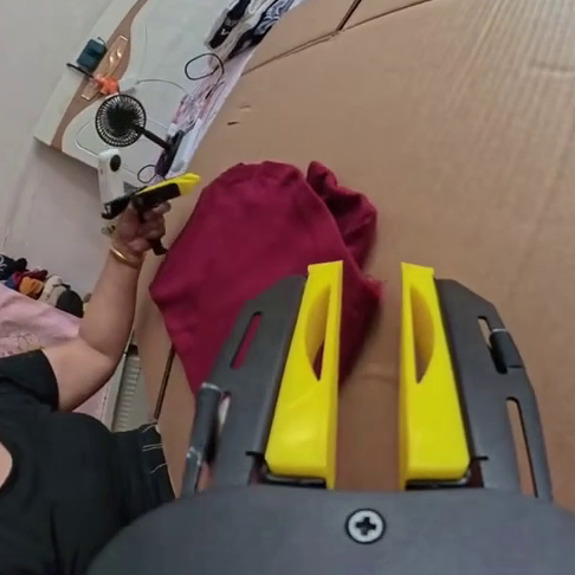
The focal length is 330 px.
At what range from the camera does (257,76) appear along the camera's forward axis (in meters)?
1.036

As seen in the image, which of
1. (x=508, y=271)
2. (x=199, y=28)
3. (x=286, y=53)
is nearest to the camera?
(x=508, y=271)

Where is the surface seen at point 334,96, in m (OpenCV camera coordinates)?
(0.073, -0.352, 0.549)

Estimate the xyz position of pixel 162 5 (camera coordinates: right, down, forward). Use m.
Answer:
(-0.985, -1.863, 1.734)

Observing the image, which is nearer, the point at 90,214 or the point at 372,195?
the point at 372,195

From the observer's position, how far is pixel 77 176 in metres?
2.052

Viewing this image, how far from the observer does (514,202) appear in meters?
0.228

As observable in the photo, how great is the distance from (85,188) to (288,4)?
69.22 inches

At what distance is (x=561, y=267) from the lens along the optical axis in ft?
0.603

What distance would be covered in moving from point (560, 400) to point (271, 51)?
4.323 ft

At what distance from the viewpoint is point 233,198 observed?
2.248ft

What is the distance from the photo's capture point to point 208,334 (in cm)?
58.2

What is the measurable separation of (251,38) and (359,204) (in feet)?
5.171

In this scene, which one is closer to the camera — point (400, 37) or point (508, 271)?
point (508, 271)

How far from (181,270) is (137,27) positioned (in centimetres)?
206.7

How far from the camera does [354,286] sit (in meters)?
0.298

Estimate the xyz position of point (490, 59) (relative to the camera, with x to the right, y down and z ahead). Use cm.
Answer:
(22.7, -27.4, 28.5)

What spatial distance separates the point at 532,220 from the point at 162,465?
2.891 ft

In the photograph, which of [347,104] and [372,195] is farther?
[347,104]

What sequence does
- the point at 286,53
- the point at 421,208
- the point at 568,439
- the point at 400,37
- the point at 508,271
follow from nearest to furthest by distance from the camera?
the point at 568,439
the point at 508,271
the point at 421,208
the point at 400,37
the point at 286,53

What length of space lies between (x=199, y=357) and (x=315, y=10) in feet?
3.594

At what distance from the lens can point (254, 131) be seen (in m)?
0.814

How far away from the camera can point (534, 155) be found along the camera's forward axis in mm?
221
